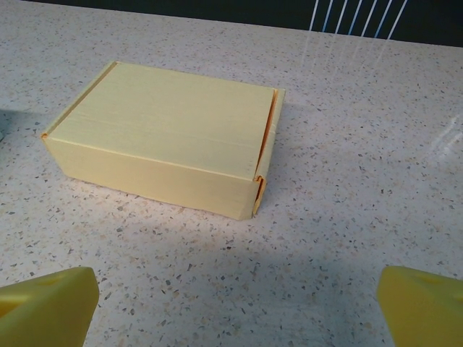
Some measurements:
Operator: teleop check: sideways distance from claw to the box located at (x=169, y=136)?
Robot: left by 4.4 centimetres
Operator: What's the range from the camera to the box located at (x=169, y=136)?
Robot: 19.0 centimetres
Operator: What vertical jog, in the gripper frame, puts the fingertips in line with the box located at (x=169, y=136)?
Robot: up by 1.2 centimetres
